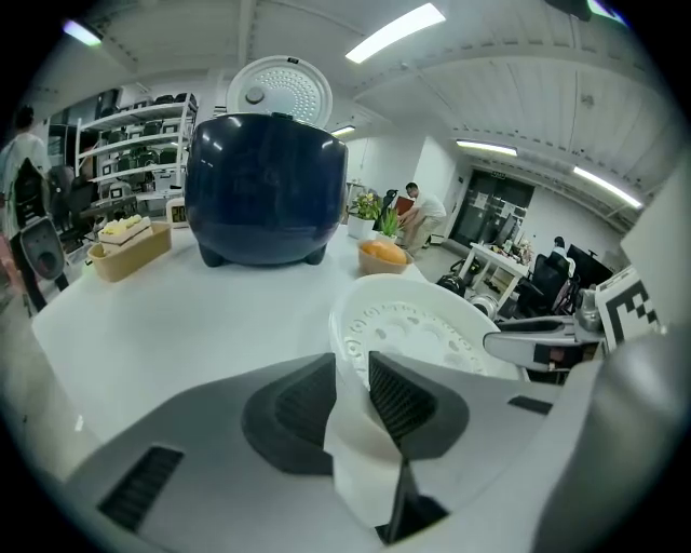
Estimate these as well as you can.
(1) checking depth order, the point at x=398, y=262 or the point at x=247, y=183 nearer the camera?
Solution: The point at x=247, y=183
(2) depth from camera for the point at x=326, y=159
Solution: 18.9 cm
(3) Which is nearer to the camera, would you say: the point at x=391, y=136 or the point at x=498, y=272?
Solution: The point at x=391, y=136
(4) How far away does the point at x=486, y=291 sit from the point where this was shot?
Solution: 301.1 cm
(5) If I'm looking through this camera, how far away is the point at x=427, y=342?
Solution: 18.1 cm
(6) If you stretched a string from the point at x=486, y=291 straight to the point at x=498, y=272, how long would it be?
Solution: 115.4 cm
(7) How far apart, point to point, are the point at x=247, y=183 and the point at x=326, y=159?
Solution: 10.4 cm
